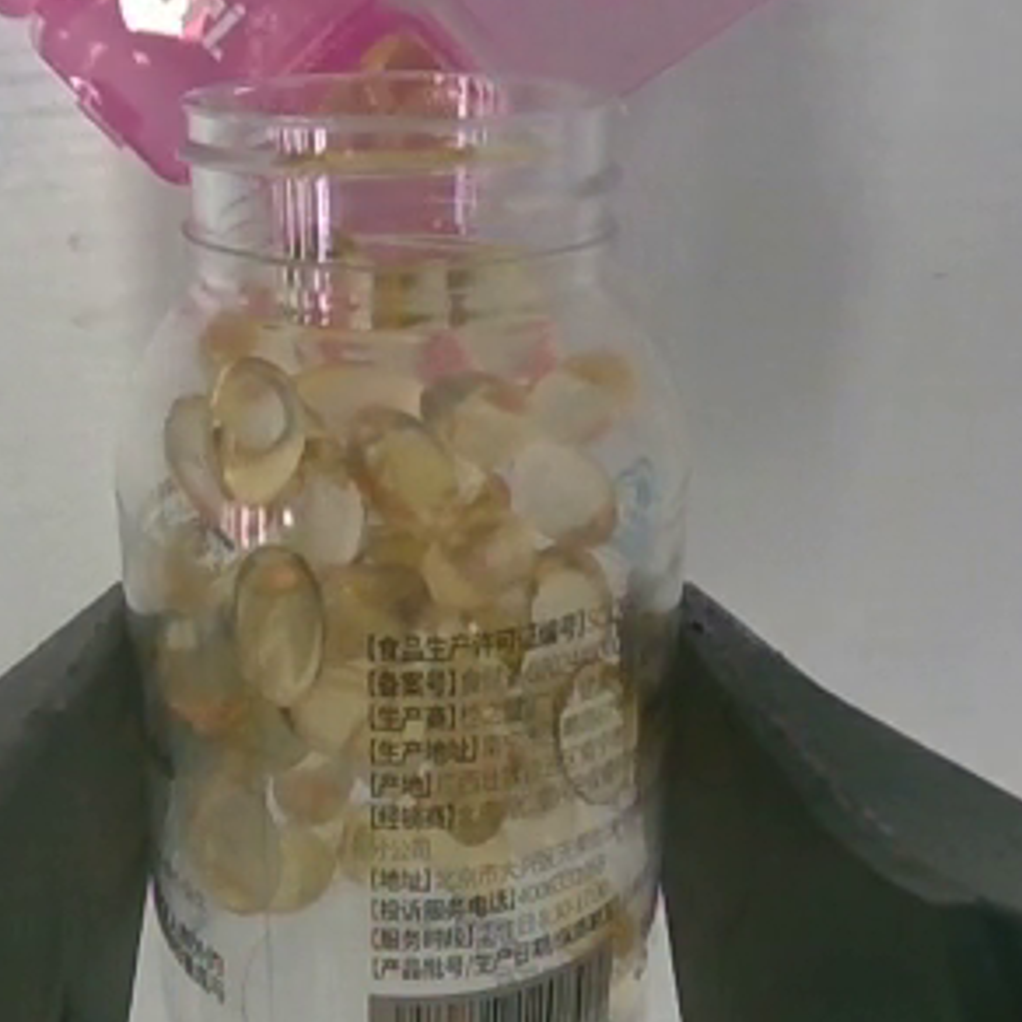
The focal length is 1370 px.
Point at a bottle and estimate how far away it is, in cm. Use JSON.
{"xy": [404, 449], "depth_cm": 10.6}
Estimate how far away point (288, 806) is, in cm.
11.1
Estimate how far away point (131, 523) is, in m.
0.122
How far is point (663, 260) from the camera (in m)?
0.206
